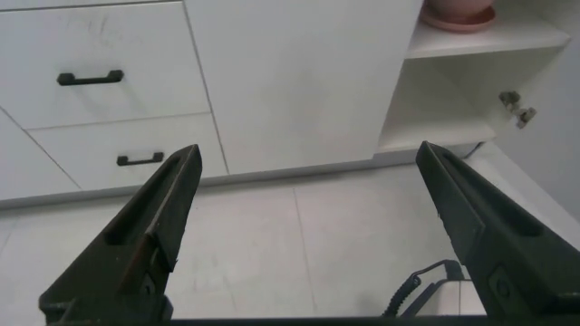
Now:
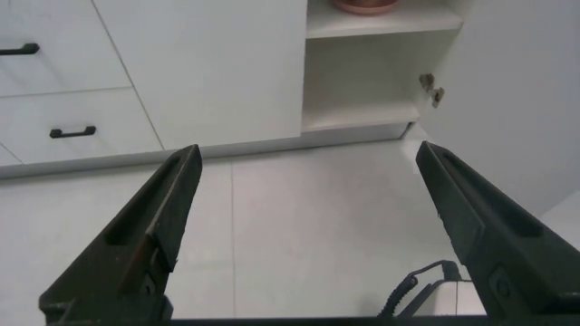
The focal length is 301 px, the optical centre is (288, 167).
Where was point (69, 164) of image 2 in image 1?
[124, 188]
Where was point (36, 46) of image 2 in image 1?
[121, 73]
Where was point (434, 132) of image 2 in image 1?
[515, 153]
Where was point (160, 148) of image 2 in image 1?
[226, 172]
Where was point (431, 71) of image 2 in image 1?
[516, 89]
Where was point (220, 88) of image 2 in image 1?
[304, 112]
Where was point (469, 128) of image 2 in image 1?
[569, 152]
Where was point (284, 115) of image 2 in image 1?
[362, 138]
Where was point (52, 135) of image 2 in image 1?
[118, 162]
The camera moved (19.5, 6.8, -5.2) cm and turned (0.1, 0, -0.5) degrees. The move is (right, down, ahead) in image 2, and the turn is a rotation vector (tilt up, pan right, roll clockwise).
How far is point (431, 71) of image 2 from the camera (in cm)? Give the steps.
Same point in image 1: (516, 89)
Lens distortion: small
Corrected for the turn = (516, 89) rotated by (-0.1, 0, 0.5) degrees = (517, 92)
Parallax in x = 517 - 431 = 86 px
Pixels from centre = 517 - 288 = 229 px
Depth = (focal length * move right - pixels from centre * move ahead) / parallax = (301 * 19.5 - 229 * (-5.2)) / 86 = (5869.5 - (-1190.8)) / 86 = 7060.3 / 86 = 82.1 cm
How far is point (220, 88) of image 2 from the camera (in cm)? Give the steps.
Same point in image 1: (304, 112)
Lens distortion: small
Corrected for the turn = (304, 112) rotated by (-0.1, 0, 0.5) degrees = (304, 113)
Parallax in x = 304 - 220 = 84 px
Pixels from centre = 304 - 288 = 16 px
Depth = (focal length * move right - pixels from centre * move ahead) / parallax = (301 * 19.5 - 16 * (-5.2)) / 84 = (5869.5 - (-83.2)) / 84 = 5952.7 / 84 = 70.9 cm
